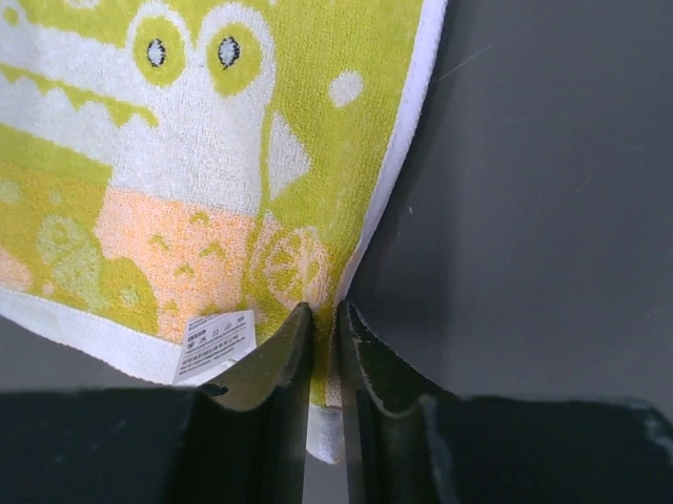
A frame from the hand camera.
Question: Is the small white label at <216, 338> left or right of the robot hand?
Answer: Left.

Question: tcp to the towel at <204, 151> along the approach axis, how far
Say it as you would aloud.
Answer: Fifty millimetres.

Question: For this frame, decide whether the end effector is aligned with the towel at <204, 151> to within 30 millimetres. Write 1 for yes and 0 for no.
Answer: 0

